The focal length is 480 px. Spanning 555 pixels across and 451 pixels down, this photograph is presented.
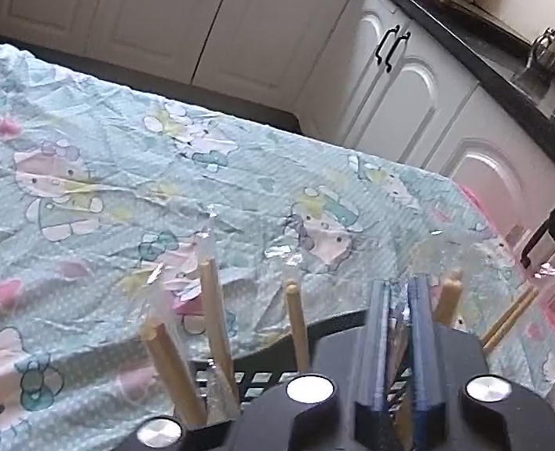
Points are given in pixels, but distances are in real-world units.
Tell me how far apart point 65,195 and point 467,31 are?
41.41 inches

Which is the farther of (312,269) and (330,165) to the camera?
(330,165)

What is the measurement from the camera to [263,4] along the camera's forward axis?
4.935 ft

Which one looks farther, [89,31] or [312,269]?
[89,31]

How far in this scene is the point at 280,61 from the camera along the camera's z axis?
1664 mm

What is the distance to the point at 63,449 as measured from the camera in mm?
255

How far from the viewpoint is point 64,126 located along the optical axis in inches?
18.89

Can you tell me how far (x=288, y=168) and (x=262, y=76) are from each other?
1.207 meters

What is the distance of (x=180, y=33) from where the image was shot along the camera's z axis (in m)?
1.538

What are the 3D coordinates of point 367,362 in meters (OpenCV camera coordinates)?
(0.016, 0.027, 0.090)

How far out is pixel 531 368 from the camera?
45.2 cm

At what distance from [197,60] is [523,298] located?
155.7cm

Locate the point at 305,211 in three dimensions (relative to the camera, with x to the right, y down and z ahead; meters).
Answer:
(0.031, -0.015, 0.535)

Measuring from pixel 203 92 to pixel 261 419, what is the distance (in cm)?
172.4

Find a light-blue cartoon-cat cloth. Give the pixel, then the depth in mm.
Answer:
[41, 217], 388 mm

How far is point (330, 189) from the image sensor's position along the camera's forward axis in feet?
1.925

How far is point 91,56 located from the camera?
5.054 feet

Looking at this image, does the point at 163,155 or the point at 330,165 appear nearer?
the point at 163,155
